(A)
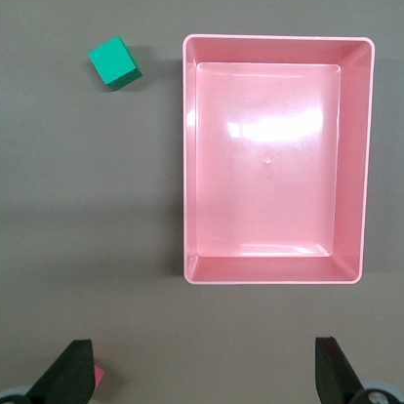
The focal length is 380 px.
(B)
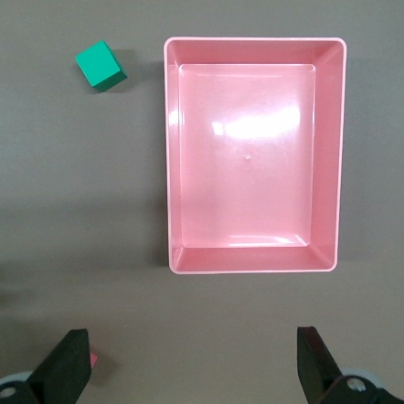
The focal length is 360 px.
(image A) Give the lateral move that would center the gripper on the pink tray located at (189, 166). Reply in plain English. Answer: About 4 centimeters to the left.
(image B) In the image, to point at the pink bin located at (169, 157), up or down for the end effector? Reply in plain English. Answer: That's a move up.
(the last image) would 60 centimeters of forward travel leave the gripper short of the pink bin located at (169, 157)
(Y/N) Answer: N
